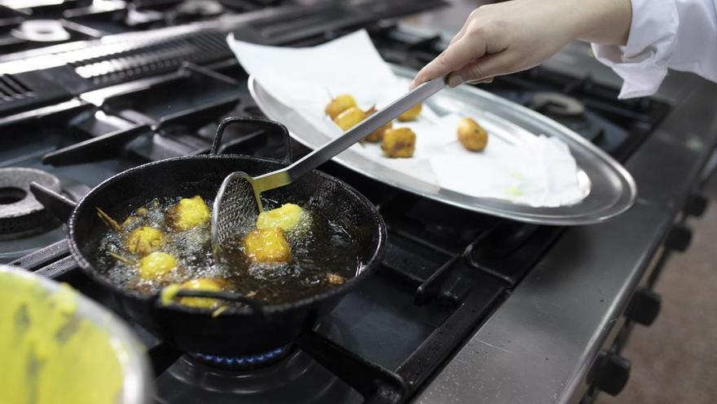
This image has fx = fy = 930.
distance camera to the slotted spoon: 84.8 centimeters
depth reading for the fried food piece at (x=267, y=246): 80.5 centimeters
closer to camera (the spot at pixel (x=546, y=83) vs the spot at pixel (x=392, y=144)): The spot at pixel (x=392, y=144)
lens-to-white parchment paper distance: 121.0 centimeters
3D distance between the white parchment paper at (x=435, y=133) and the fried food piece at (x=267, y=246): 46.1 centimeters
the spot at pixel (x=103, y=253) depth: 78.9 centimeters
